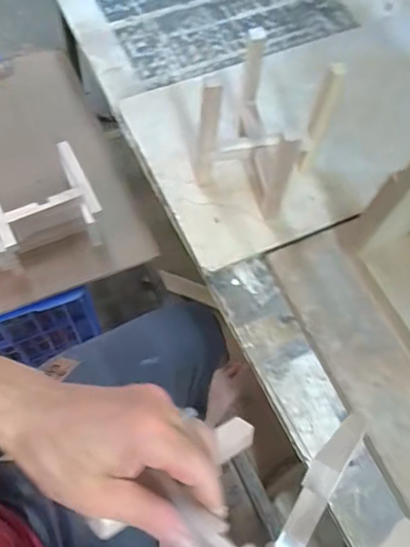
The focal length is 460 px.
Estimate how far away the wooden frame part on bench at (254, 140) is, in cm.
56.3
